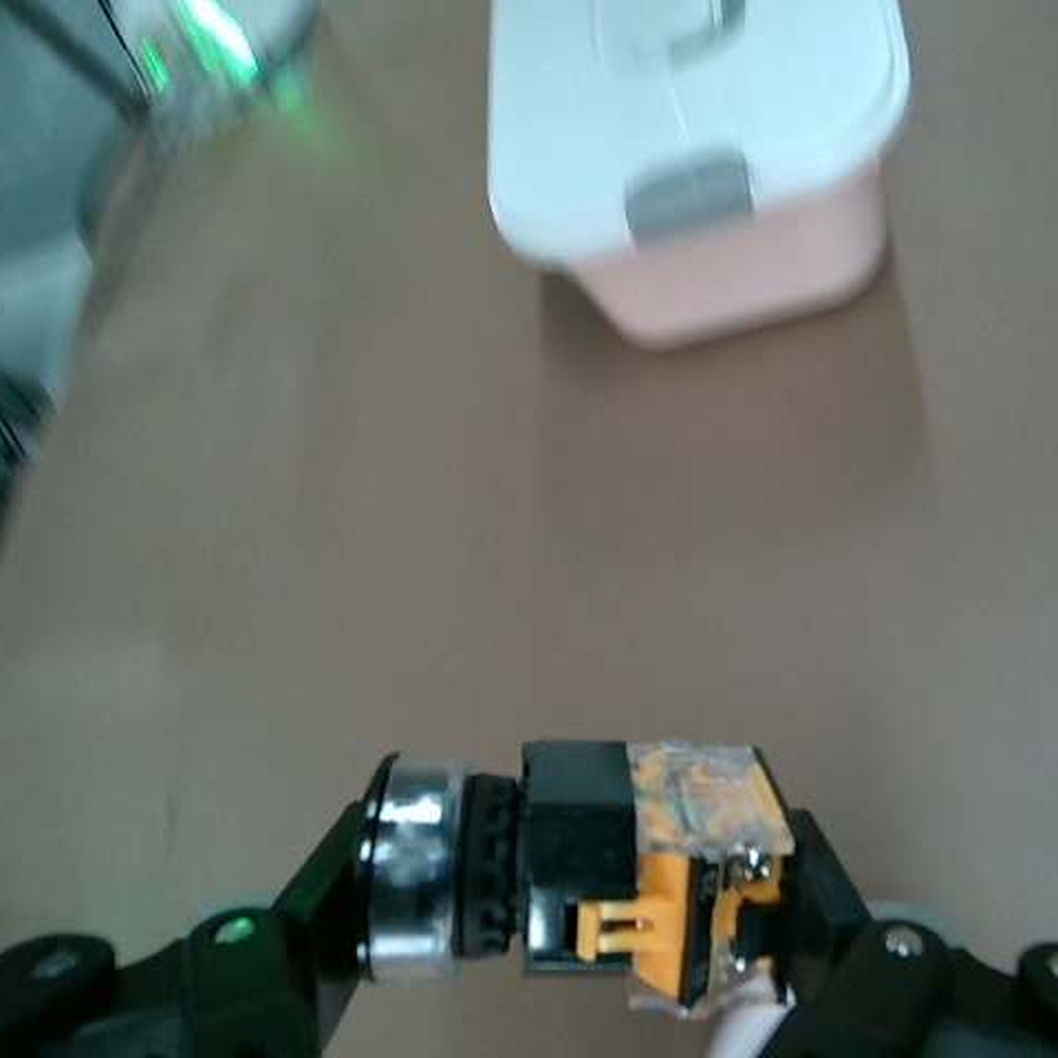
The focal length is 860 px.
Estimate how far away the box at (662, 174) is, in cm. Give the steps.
Actual size ≈ 22.3 cm
Endpoints: (490, 174), (878, 174)
Size in pixels = 878 − 490 = 388 px
Depth = focal length × actual size / size in pixels = 860 × 22.3 / 388 = 49.4 cm
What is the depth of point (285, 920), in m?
0.117
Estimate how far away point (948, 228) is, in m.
0.556
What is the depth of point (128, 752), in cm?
64.2
